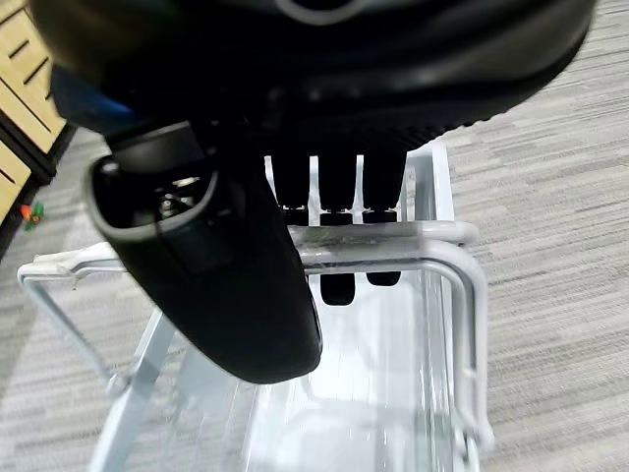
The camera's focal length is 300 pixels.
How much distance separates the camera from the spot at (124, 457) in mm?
Around 209 millimeters

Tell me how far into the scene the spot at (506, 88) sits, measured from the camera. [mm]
Around 54 millimeters

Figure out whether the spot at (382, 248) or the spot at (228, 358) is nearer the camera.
The spot at (228, 358)

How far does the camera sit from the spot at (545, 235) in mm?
Around 730 millimeters

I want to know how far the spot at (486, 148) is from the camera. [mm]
Around 958 millimeters

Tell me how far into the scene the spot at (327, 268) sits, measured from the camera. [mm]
Around 99 millimeters

